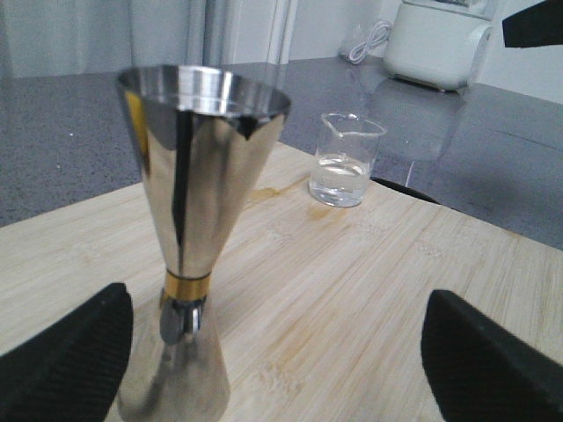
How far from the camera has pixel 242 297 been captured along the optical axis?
22.1cm

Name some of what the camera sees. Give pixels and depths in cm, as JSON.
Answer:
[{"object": "jigger", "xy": [198, 211], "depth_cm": 11.8}, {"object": "white appliance", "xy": [435, 43], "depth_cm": 95.0}]

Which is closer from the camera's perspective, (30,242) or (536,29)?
(30,242)

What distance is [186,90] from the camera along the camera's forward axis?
0.129 meters

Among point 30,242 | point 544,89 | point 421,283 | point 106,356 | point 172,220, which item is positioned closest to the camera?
point 106,356

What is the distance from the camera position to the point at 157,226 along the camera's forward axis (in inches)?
5.05

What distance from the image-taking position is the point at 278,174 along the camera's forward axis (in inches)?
14.56

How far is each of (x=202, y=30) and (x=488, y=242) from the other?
62.2cm

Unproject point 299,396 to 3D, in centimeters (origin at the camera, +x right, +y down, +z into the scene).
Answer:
(0.7, 8.1, 17.4)

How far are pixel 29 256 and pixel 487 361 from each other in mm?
217

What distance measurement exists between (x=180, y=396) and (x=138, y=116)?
0.100 metres

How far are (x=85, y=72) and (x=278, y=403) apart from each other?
0.576 meters

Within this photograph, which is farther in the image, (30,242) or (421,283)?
(421,283)

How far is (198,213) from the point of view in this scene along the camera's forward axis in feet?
0.388

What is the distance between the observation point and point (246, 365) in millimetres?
183

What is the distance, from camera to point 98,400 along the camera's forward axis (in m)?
0.095

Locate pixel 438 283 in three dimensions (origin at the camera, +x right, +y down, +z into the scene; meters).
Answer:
(0.094, 0.054, 0.262)

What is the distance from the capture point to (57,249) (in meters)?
0.232
